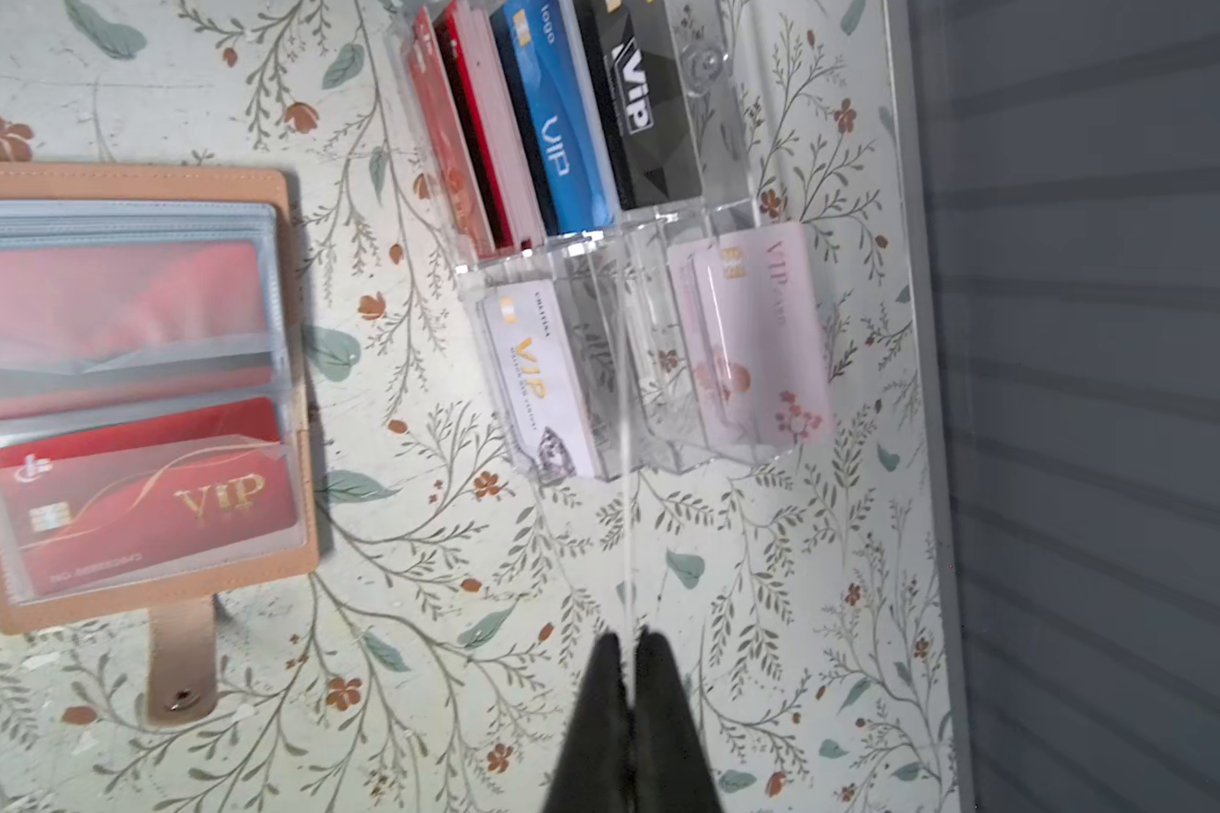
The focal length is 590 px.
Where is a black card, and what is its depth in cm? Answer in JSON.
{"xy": [627, 47], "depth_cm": 22.4}
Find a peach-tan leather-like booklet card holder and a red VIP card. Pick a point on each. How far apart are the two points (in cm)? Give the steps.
Peach-tan leather-like booklet card holder: pixel (116, 279), depth ≈ 21.0 cm
Red VIP card: pixel (122, 499), depth ≈ 22.3 cm
Offset in the image plane ≈ 7.7 cm
Depth offset = 22.3 - 21.0 = 1.3 cm
Total distance = sqrt(offset in the image plane^2 + depth offset^2) = sqrt(7.7^2 + 1.3^2) = 7.8 cm
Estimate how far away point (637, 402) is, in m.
0.262
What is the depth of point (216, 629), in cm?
24.9
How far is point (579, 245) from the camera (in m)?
0.248
